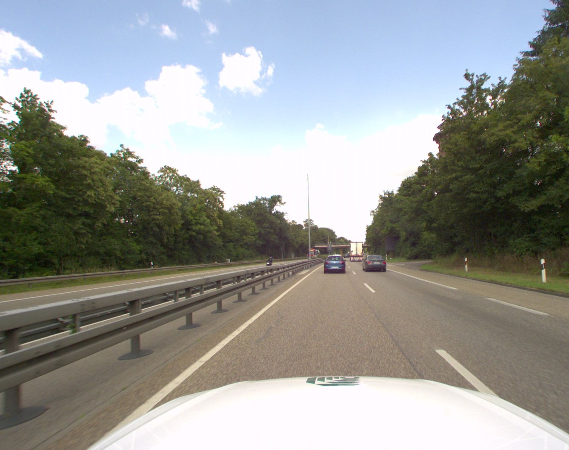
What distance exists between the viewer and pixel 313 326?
6.73 m

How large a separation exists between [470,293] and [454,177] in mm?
13840

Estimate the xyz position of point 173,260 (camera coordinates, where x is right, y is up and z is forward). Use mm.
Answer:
(-13566, -4549, 42811)

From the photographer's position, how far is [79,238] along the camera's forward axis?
87.3ft

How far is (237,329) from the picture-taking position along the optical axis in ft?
21.9

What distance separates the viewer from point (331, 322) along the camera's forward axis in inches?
280

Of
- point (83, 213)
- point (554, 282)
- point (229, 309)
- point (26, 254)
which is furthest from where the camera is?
point (83, 213)

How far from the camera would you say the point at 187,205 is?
5384cm

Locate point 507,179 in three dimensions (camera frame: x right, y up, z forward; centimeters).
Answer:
(1407, 285, 1902)

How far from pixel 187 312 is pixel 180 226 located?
37.1m

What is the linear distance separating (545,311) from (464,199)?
590 inches

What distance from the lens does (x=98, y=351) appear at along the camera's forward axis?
4166 millimetres

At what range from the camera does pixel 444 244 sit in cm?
3246

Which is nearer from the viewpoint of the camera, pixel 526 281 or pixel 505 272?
pixel 526 281

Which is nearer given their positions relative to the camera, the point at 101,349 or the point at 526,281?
the point at 101,349

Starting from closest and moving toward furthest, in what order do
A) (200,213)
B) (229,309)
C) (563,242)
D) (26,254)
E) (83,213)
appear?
(229,309)
(563,242)
(26,254)
(83,213)
(200,213)

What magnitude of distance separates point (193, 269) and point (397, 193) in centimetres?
4851

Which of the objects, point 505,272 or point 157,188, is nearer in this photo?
point 505,272

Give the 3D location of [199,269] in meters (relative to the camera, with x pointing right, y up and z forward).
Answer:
(-10.30, -5.57, 42.05)

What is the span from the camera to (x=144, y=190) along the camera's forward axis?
3704 cm

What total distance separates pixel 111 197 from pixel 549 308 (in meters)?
28.8

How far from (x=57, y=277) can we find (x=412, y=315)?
2213 cm

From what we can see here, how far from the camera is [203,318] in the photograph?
8553 mm
